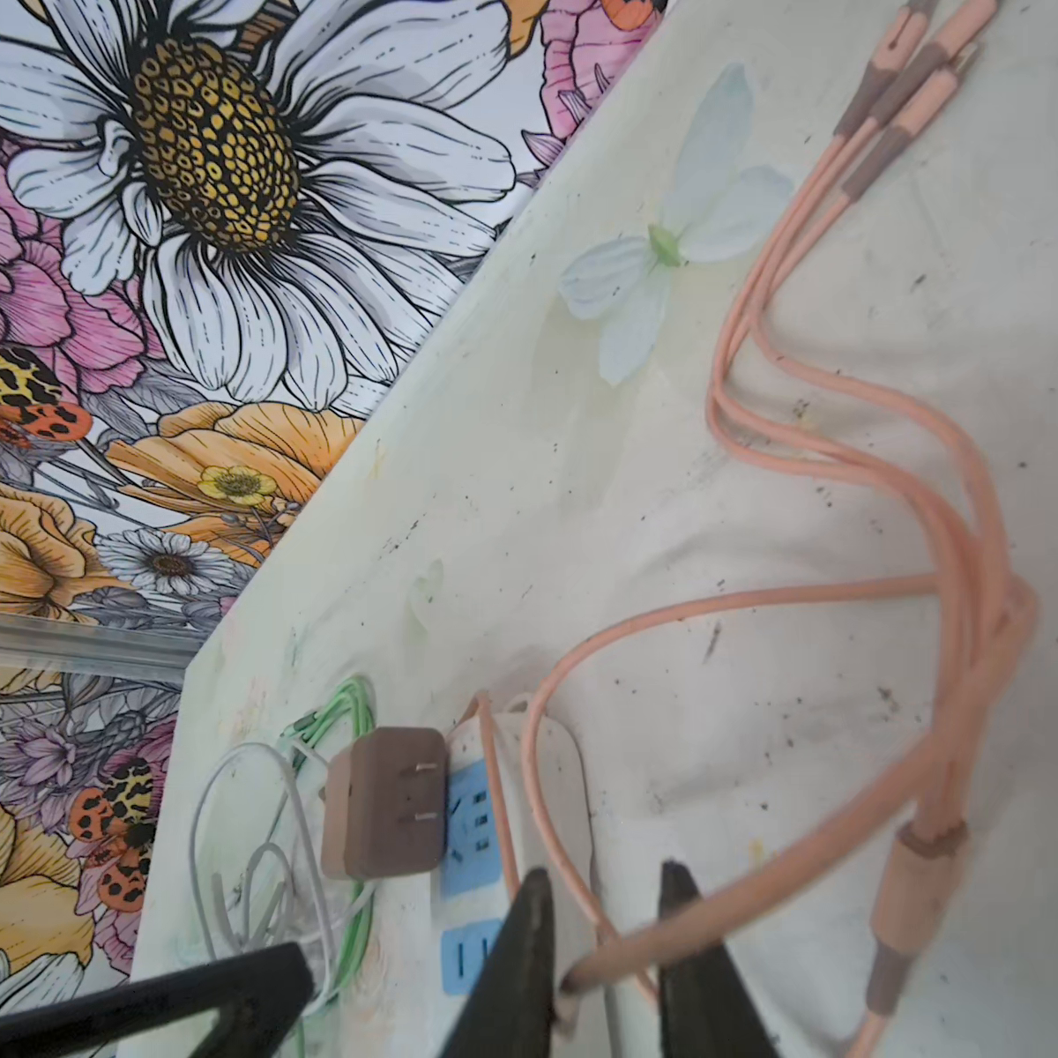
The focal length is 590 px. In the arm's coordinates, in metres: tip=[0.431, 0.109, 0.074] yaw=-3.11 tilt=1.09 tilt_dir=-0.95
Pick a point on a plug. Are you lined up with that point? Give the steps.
Plug: pixel (383, 828)
Going straight down, the gripper lands at: (802, 867)
Gap right in the picture ≈ -0.109 m
Gap up in the picture ≈ 0.007 m
Picture right, in the arm's axes = (cos(yaw), sin(yaw)) = (cos(-3.11), sin(-3.11)) = (-1.000, -0.032)
Picture up, in the arm's axes = (-sin(yaw), cos(yaw)) = (0.032, -1.000)
Move = gap right * picture right + gap up * picture up = -0.109 * (-1.000, -0.032) + 0.007 * (0.032, -1.000) = (0.109, -0.004) m
Target = tip + move = (0.431, 0.109) + (0.109, -0.004) = (0.540, 0.105) m
Length of the move = sqrt(0.109^2 + (-0.004)^2) = 0.109 m
Lined up (within 0.02 m)? 0.109 >= 0.02, so no
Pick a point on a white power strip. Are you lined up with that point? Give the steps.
White power strip: pixel (483, 909)
Going straight down, the gripper lands at: (802, 867)
Gap right in the picture ≈ -0.084 m
Gap up in the picture ≈ -0.012 m
Picture right, in the arm's axes = (cos(yaw), sin(yaw)) = (cos(-3.11), sin(-3.11)) = (-1.000, -0.032)
Picture up, in the arm's axes = (-sin(yaw), cos(yaw)) = (0.032, -1.000)
Move = gap right * picture right + gap up * picture up = -0.084 * (-1.000, -0.032) + (-0.012) * (0.032, -1.000) = (0.084, 0.015) m
Target = tip + move = (0.431, 0.109) + (0.084, 0.015) = (0.515, 0.124) m
Length of the move = sqrt(0.084^2 + 0.015^2) = 0.085 m
Lined up (within 0.02 m)? 0.085 >= 0.02, so no
